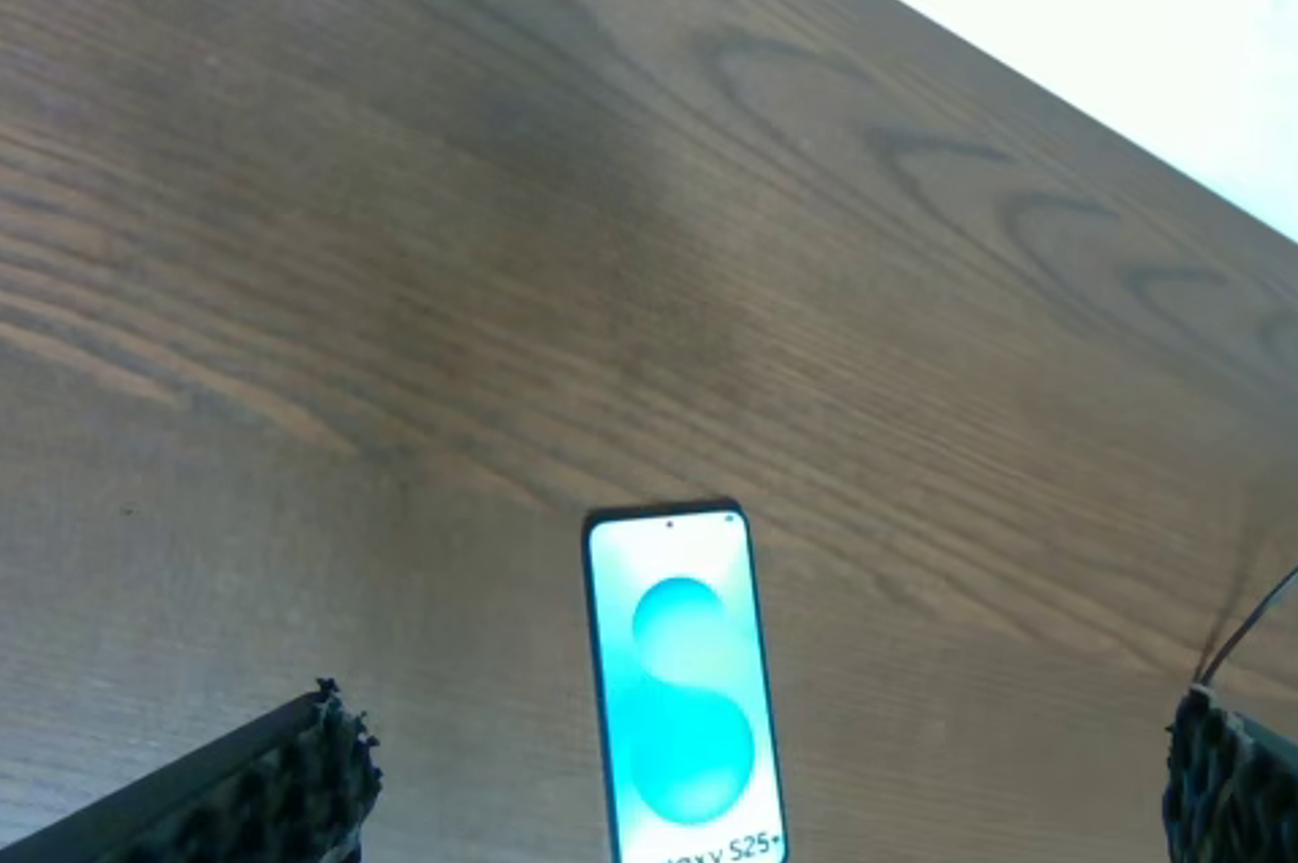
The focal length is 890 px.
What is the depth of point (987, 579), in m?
0.47
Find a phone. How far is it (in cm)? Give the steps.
Pixel: (677, 641)
Endpoints: (601, 712), (765, 695)
Size in the image = sqrt((765 - 601)^2 + (712 - 695)^2) = 165 px
Real size: about 7.2 cm
Depth = focal length * real size / size in the image = 890 * 7.2 / 165 = 38.8 cm
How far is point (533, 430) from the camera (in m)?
0.37
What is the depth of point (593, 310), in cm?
39.5
